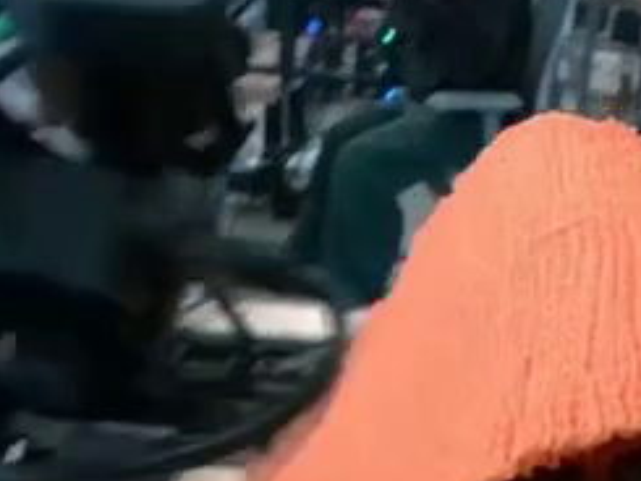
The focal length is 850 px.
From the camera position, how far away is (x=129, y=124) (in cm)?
26.1

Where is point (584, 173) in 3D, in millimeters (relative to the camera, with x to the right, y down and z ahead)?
(42, -11, 131)

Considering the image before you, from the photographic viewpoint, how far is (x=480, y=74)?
226.2 centimetres

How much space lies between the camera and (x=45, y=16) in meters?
0.238

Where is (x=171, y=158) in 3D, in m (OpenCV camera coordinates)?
(-0.042, -0.024, 0.270)

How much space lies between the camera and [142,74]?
25.2cm

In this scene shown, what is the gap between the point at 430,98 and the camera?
227.8 cm

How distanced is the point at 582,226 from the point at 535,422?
0.136 ft

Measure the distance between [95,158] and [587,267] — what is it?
18.6cm

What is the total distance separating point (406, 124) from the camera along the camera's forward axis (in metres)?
2.321

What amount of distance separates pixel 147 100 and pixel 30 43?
1.24 inches

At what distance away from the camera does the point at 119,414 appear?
0.258 m

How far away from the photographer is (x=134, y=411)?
0.260m

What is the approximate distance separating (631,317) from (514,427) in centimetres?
2.2

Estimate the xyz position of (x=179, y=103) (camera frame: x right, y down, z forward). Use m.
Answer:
(-0.038, -0.039, 0.261)

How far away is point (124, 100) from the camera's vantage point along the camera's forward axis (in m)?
0.256
